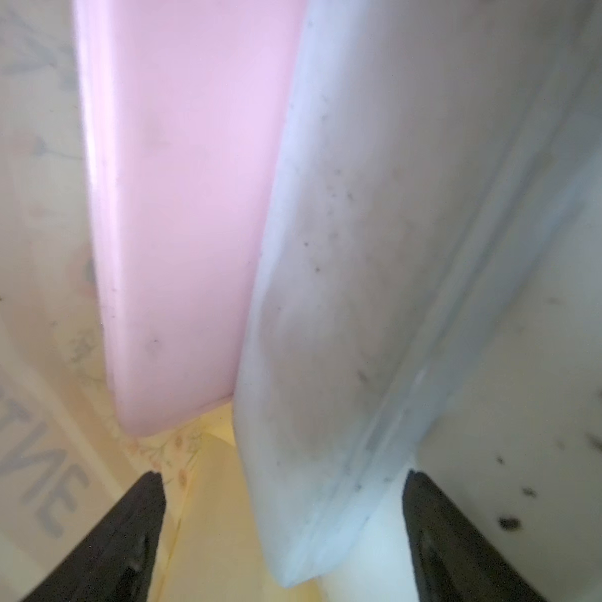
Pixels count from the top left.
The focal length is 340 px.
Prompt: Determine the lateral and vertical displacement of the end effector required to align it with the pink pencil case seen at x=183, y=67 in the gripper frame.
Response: Left 0.028 m and up 0.099 m

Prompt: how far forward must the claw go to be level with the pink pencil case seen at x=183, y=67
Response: 0.045 m

